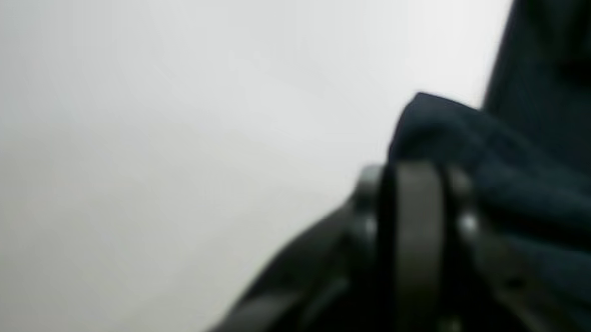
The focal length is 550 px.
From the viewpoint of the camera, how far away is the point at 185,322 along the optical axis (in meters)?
0.169

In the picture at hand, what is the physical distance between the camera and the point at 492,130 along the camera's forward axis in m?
0.154

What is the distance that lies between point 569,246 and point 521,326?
0.288 ft

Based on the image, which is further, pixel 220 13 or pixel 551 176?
pixel 220 13

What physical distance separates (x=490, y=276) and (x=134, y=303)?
0.399 ft

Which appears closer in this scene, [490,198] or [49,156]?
[490,198]

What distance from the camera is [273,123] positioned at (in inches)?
7.11

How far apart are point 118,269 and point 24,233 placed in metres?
0.031

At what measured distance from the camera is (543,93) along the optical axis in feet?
0.554

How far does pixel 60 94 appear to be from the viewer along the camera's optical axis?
0.193 meters

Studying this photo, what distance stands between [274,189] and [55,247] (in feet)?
0.224

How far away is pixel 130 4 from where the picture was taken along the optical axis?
0.197 m

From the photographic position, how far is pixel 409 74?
178 mm

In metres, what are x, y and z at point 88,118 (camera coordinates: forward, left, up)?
(0.189, 0.063, 0.014)

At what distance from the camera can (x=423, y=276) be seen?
0.323ft

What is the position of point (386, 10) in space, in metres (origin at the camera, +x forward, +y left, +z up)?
(0.185, -0.031, 0.051)

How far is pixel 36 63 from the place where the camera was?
0.196m

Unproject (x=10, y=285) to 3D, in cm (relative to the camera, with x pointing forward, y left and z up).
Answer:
(17.9, 8.4, -3.7)

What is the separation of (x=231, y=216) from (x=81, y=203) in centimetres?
4.6

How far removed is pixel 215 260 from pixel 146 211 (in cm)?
2.6
